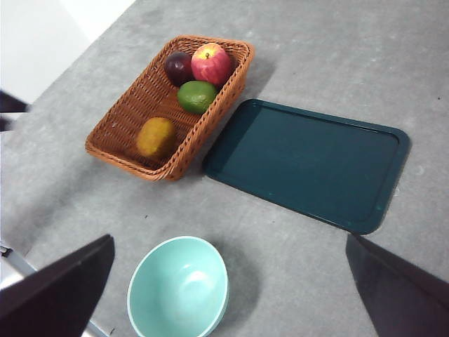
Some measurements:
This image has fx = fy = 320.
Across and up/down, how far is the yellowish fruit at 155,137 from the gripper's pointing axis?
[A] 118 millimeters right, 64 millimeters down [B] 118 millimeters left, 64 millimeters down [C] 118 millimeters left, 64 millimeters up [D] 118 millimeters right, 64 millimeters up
[B] 118 millimeters left, 64 millimeters down

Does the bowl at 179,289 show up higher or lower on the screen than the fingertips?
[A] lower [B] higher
[A] lower

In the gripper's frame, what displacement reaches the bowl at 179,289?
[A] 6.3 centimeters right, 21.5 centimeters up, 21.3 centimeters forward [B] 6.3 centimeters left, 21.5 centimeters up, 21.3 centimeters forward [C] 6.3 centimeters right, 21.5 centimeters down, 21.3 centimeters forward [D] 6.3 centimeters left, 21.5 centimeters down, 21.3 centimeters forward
[D] 6.3 centimeters left, 21.5 centimeters down, 21.3 centimeters forward

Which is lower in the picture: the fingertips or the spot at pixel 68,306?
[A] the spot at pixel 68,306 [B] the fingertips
[A] the spot at pixel 68,306

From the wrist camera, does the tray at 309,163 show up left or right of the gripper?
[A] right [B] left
[A] right

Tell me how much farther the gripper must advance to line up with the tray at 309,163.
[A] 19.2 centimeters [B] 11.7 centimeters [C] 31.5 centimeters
[C] 31.5 centimeters

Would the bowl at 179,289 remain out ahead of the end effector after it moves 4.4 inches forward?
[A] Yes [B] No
[A] Yes

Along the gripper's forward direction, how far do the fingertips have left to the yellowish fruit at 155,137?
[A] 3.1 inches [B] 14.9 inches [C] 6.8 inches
[B] 14.9 inches

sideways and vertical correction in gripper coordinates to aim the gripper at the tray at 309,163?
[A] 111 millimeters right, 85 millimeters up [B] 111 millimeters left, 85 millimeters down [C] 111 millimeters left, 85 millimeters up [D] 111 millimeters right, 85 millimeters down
[D] 111 millimeters right, 85 millimeters down

